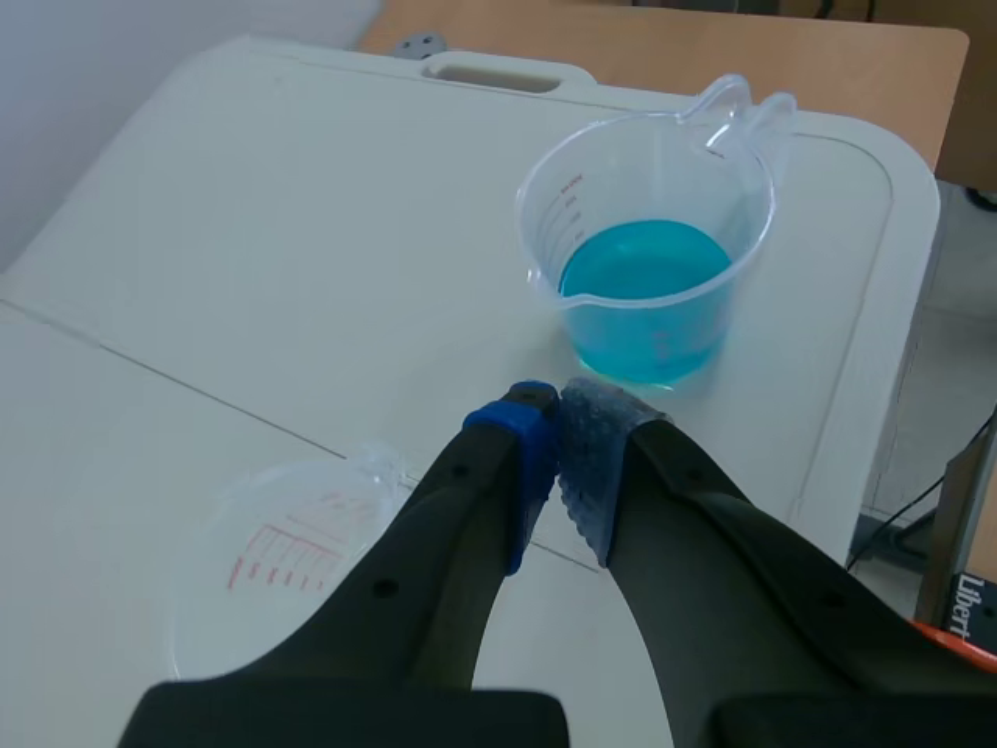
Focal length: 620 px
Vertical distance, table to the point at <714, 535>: 18cm
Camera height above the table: 26cm
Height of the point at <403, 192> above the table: 0cm
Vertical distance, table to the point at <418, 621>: 20cm
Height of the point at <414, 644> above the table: 20cm
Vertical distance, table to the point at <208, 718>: 22cm
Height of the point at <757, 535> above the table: 18cm
